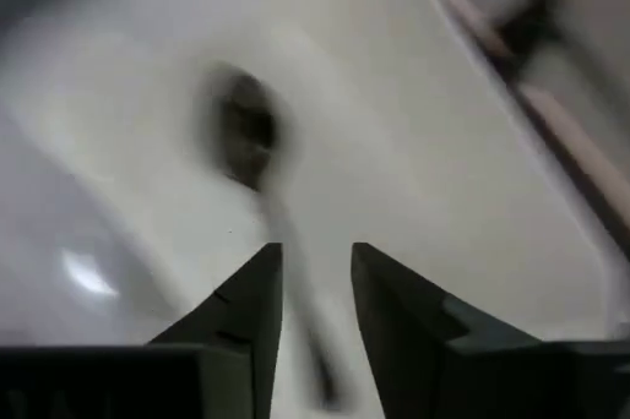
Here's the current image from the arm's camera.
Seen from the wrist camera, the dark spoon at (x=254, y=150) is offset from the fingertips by 29 millimetres left.
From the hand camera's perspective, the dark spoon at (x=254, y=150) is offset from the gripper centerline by 6 millimetres up.
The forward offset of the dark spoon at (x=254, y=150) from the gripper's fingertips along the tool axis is 110 millimetres.
